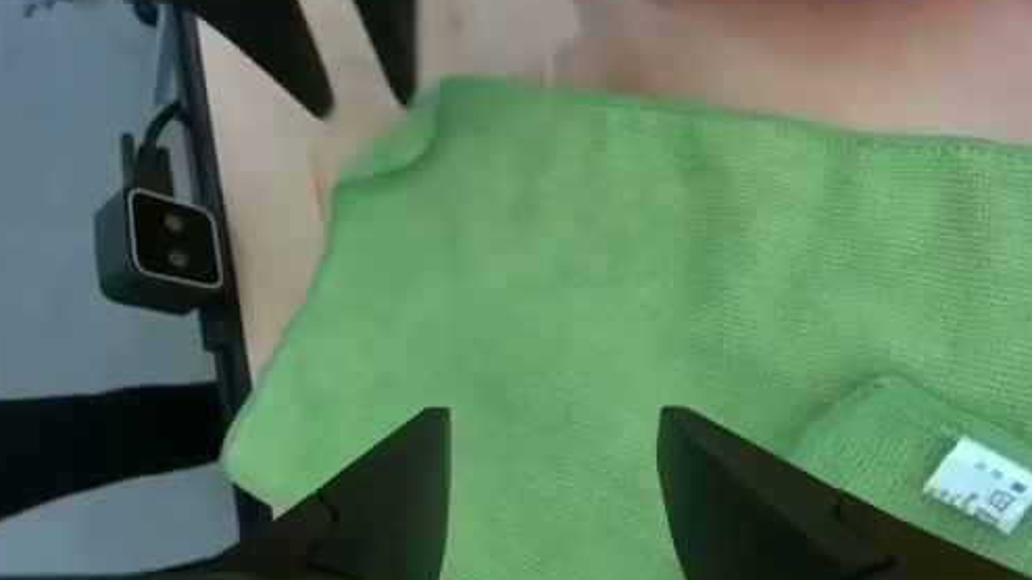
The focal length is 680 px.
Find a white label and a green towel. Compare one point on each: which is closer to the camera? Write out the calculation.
White label: at (983, 485), depth ~ 17.6 cm
Green towel: at (632, 293), depth ~ 23.4 cm
Comparison: 17.6 < 23.4
Closer: white label
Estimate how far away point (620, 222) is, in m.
0.24
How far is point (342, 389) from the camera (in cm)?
28.3
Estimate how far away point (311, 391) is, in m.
0.29
